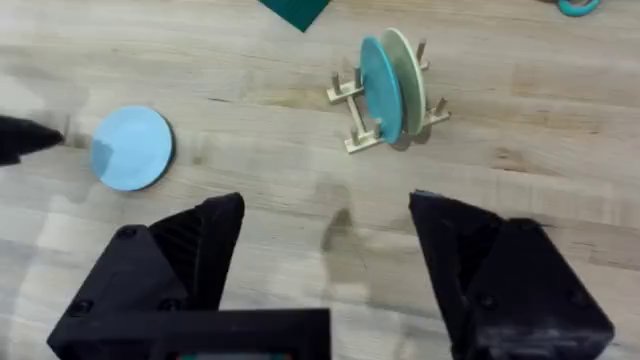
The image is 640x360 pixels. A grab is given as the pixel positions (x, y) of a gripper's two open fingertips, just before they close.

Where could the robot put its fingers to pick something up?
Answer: [[312, 62], [398, 54]]

